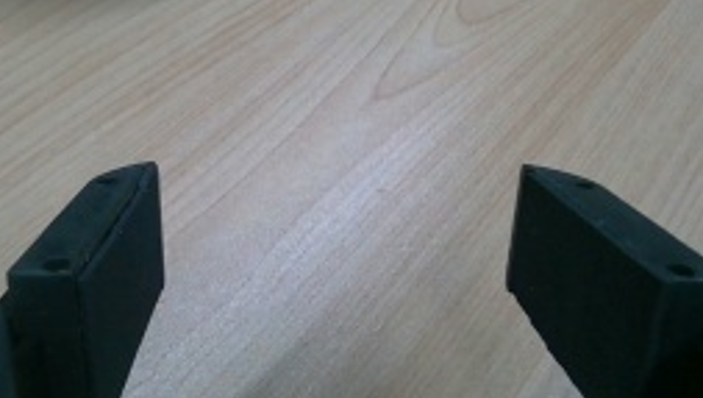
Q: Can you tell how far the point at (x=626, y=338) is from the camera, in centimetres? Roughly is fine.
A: 8
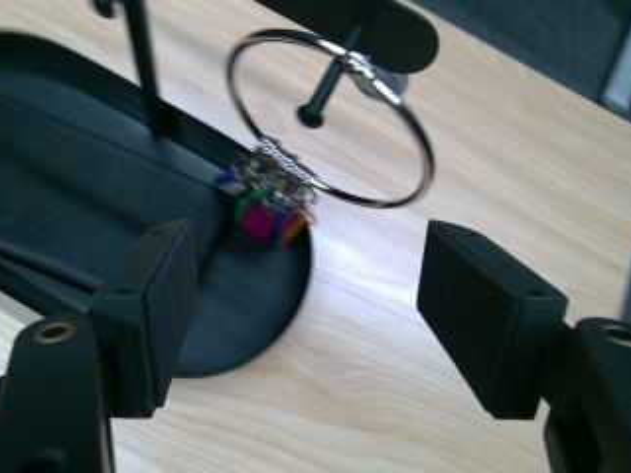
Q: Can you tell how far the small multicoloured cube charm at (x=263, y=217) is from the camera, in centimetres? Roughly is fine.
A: 29
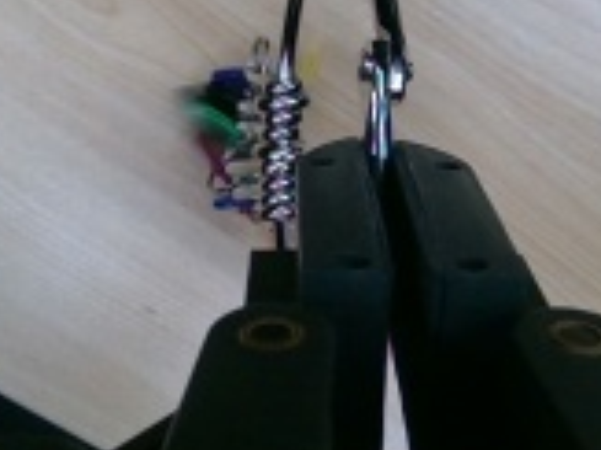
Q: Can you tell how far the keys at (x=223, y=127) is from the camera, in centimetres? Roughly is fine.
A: 27
